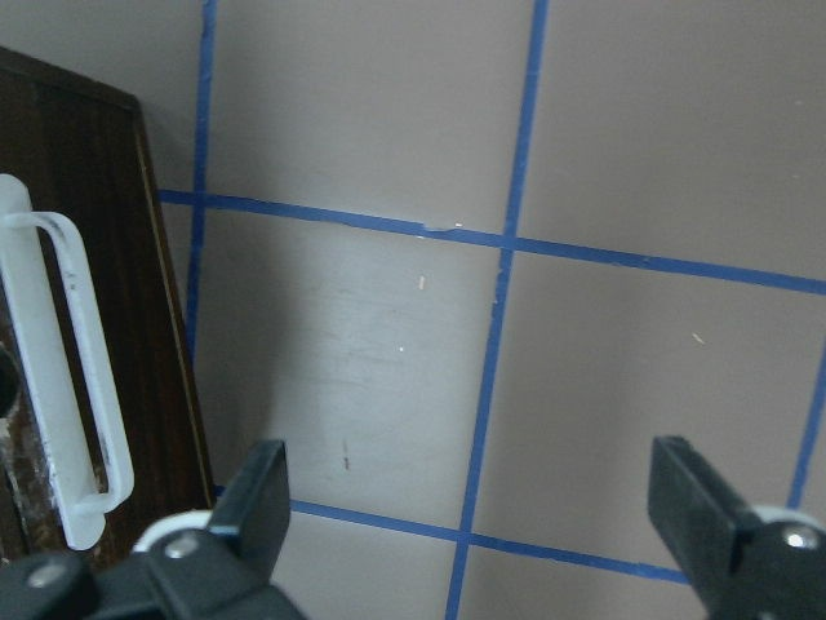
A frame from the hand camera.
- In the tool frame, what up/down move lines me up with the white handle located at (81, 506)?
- down 102 mm
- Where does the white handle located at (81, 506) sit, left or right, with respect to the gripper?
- left
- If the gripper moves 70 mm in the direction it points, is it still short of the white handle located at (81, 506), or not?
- yes
